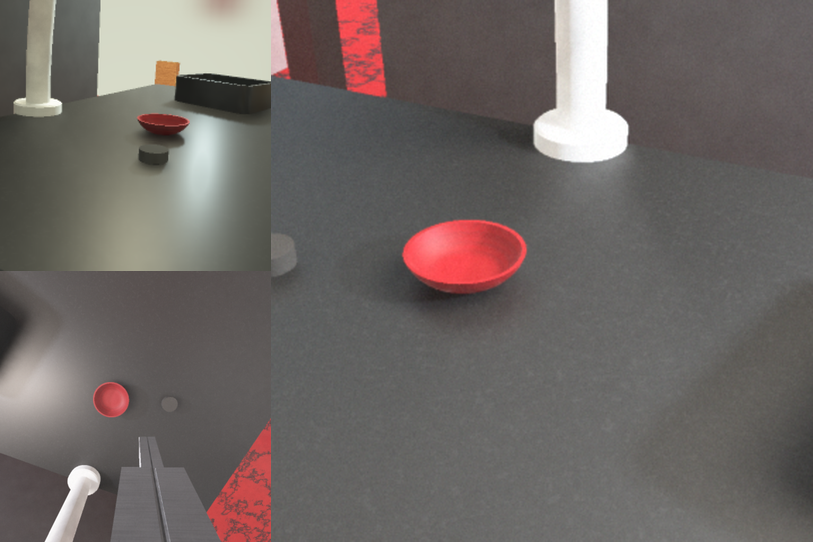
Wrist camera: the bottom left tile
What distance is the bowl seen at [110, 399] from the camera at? 39.8cm
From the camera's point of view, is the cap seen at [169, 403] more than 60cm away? No
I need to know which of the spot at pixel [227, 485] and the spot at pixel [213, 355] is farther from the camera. The spot at pixel [227, 485]
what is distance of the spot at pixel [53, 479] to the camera 70.3cm
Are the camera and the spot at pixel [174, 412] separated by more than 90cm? No
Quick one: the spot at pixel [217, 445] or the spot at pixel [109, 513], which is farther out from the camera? The spot at pixel [109, 513]
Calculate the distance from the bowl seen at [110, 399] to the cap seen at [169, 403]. 15.2cm
